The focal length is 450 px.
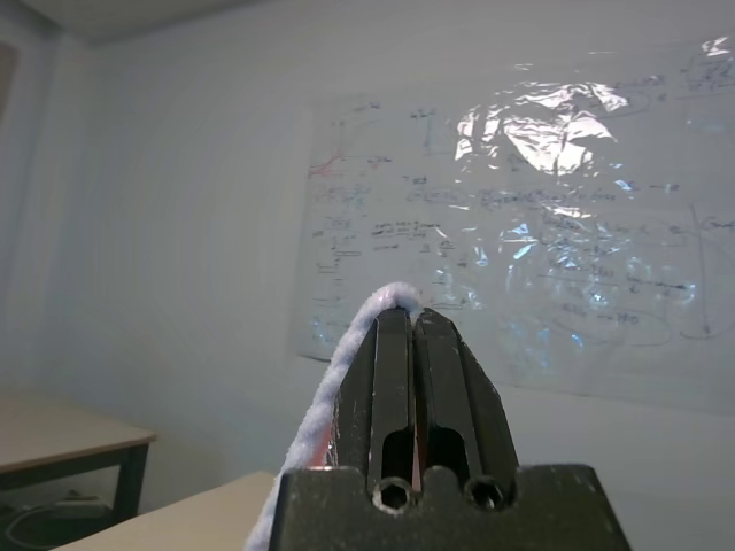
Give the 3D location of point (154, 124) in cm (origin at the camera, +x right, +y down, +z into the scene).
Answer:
(-83.9, -62.0, 181.8)

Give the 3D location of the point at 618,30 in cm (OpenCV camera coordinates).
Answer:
(61.1, -59.2, 107.1)

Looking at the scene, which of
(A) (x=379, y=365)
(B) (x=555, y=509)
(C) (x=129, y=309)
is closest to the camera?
(B) (x=555, y=509)

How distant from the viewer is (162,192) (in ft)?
5.76

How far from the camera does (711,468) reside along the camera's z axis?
910mm

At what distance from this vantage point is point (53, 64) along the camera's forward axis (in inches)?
80.66

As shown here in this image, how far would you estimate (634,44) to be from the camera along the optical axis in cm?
105.0

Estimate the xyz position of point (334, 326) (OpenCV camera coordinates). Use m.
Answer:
(-0.081, 0.145, 1.347)

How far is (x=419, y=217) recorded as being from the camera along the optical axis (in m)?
1.26

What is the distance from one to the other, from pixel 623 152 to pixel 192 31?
64.32 inches

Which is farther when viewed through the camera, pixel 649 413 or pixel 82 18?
pixel 82 18

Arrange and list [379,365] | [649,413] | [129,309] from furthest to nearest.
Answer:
[129,309]
[649,413]
[379,365]

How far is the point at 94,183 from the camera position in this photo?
195.1cm

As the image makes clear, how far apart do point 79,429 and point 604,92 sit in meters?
1.61

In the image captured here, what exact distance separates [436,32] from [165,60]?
116.4 centimetres

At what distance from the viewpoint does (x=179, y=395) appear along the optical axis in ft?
5.26

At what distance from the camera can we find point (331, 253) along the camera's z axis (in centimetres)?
137.7

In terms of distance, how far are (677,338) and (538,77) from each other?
0.70m

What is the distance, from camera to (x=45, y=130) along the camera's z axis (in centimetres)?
200.0

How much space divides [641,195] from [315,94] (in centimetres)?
99.3

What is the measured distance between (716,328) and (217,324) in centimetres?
137.5

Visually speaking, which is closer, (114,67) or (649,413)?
(649,413)

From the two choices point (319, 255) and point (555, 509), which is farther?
point (319, 255)
